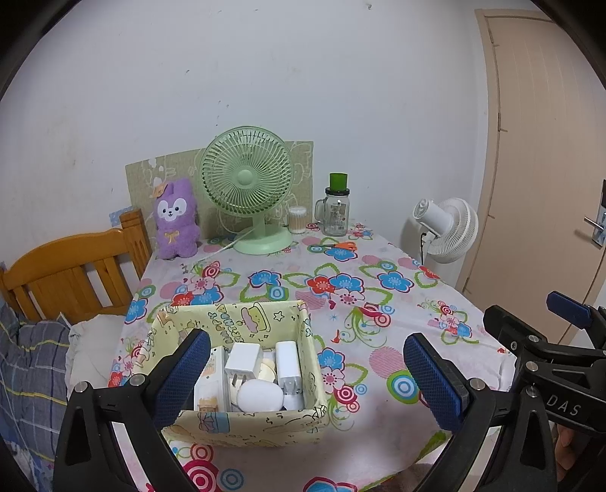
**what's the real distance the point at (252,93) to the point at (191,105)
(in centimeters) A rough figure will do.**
Looks like 18 cm.

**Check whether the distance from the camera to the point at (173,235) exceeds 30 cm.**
yes

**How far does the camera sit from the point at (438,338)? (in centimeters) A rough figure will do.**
34 cm, roughly.

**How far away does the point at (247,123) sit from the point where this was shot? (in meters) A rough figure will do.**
About 0.58 m from the camera.

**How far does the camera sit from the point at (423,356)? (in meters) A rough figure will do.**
It's about 0.09 m away.

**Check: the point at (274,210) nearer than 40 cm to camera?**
no

